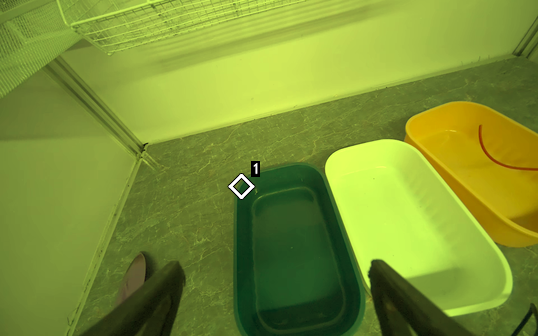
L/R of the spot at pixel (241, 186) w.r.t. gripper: Left.
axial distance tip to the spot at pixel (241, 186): 23.9 centimetres.
